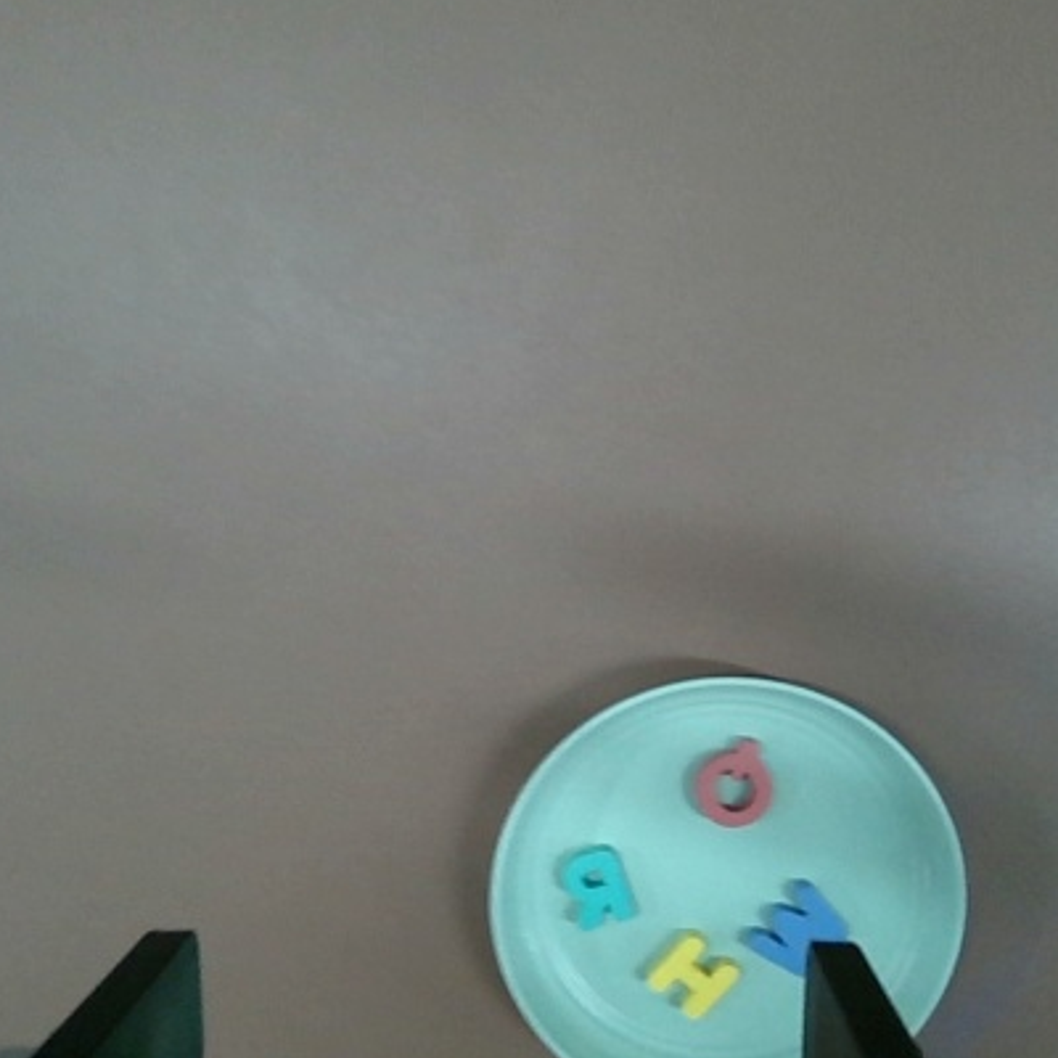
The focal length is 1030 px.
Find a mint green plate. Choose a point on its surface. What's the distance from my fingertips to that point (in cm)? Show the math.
Where the fingertips would meet: at (504, 991), depth: about 16.4 cm
Mint green plate: at (858, 823), depth: about 44.5 cm
Ahead = object depth - fingertip depth = 44.5 - 16.4 = 28.1 cm
Right of the fingertips: about 13.6 cm
Down from the fingertips: about 3.3 cm
Total distance = sqrt(ahead^2 + right^2 + down^2) = sqrt(28.1^2 + 13.6^2 + 3.3^2) = 31.4 cm
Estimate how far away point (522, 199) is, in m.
0.41
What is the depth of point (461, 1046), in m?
0.47
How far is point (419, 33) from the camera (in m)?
0.40
